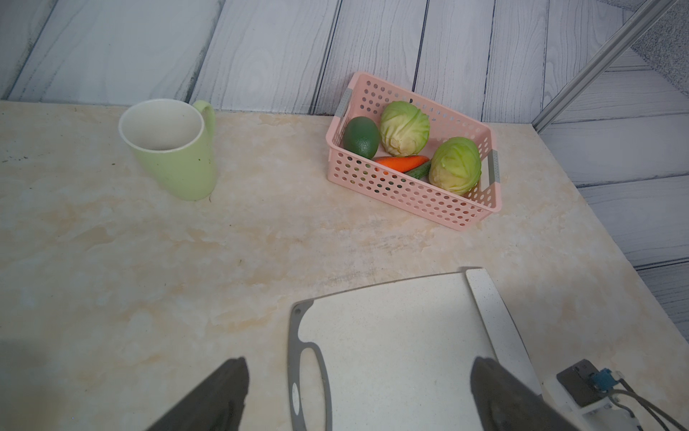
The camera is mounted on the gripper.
Pushing it away from the image centre, which direction does the green mug go: left or right? Answer: Left
Swiping the green mug toward the gripper: left or right, from the camera's view? Answer: Right
If the camera had to dodge the pink basket at pixel (x=453, y=210), which way should it dodge, right or left? Answer: Left
If you stood in front of the camera looking at it, would the pink basket at pixel (x=453, y=210) be on your right? Answer: No
